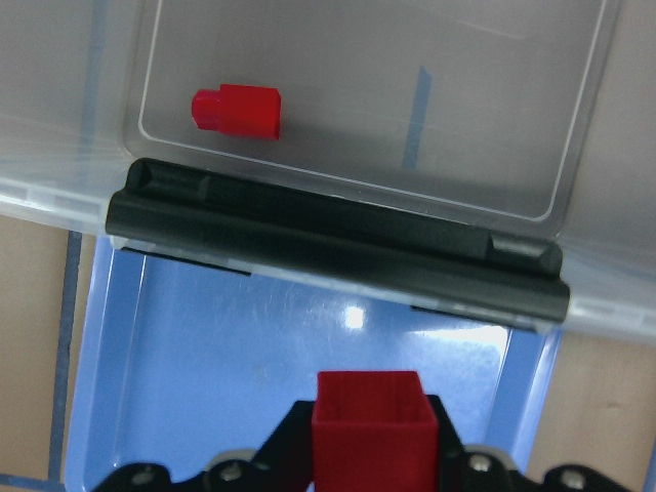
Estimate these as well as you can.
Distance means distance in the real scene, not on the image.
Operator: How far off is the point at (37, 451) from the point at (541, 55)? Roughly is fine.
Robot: Somewhere around 49 centimeters.
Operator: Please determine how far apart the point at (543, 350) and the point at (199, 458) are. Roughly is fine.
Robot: I'd say 27 centimeters.
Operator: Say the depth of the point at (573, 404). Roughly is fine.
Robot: 37 centimeters.
